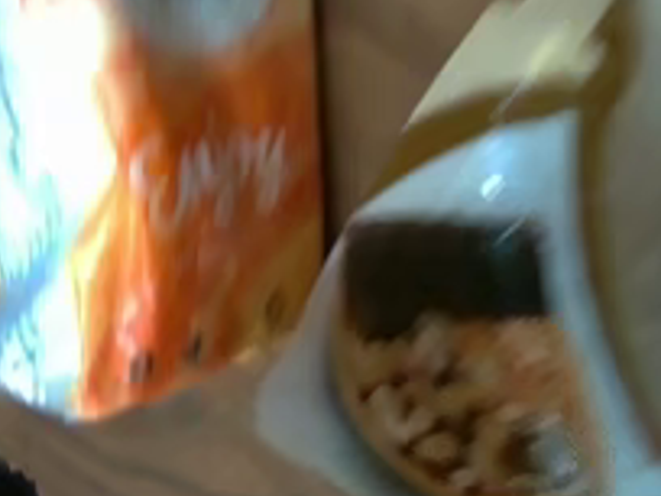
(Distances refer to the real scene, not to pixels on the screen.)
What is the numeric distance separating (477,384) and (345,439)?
1.7 centimetres

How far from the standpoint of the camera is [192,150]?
0.463ft

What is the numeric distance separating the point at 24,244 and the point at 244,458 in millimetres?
75

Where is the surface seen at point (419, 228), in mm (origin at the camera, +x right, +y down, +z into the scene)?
(10, -2, 121)

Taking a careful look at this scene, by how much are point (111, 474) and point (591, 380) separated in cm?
13.7

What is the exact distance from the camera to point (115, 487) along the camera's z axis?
0.758 ft

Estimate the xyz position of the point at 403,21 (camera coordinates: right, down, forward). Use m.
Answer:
(0.011, -0.034, 0.155)

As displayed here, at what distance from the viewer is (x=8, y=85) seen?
0.137 m

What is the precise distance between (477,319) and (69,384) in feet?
0.188

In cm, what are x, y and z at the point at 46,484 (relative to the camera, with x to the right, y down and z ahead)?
(-6.3, 5.2, 24.8)

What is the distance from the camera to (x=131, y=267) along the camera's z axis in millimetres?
138

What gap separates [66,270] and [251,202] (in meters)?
0.028

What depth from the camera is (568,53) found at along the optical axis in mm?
116

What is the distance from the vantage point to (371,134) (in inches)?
6.45

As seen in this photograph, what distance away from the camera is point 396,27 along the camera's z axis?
0.156m

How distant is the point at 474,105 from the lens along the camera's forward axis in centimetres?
11.9

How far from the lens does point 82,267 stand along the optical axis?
0.139m

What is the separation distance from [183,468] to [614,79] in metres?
0.131
